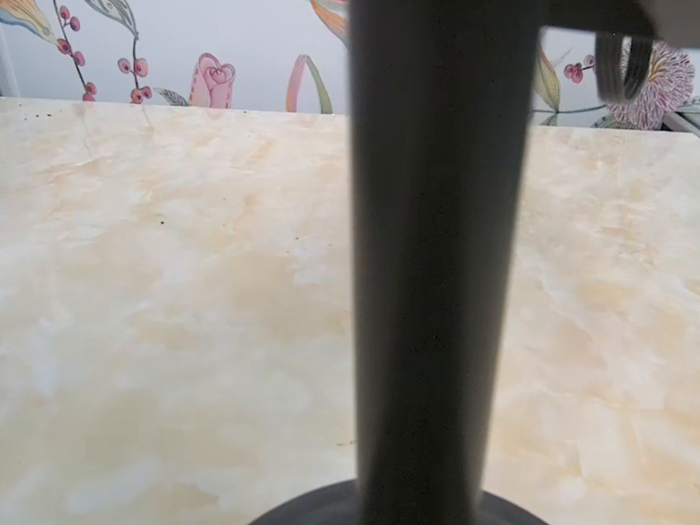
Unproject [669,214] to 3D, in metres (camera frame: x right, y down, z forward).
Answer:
(0.200, -0.028, 0.333)

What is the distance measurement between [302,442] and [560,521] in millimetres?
81

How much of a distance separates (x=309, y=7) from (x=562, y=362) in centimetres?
46.5

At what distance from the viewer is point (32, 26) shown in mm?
622

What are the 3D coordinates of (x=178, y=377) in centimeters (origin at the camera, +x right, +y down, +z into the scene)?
(-6.2, 4.0, 20.9)

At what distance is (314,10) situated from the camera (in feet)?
1.863

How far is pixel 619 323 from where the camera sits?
234 millimetres

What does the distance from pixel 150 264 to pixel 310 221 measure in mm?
89

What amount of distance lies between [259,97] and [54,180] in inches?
10.83

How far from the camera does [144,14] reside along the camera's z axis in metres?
0.599

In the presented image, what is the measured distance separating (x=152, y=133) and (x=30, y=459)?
334 millimetres

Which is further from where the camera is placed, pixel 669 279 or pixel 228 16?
pixel 228 16

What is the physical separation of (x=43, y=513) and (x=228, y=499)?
50 mm

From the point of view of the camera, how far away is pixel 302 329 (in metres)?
0.233

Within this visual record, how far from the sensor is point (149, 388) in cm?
20.5

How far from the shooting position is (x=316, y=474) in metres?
0.167

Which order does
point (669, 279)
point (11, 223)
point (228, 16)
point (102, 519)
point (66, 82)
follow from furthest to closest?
point (66, 82) > point (228, 16) > point (11, 223) > point (669, 279) > point (102, 519)

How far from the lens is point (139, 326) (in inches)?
9.42

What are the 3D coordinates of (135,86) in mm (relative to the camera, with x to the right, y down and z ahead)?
(-228, -177, 630)

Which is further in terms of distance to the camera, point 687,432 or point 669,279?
point 669,279

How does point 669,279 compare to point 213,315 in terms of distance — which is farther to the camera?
point 669,279

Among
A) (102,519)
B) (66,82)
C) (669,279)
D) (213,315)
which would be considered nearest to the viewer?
(102,519)

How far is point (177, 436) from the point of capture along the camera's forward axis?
0.184 m
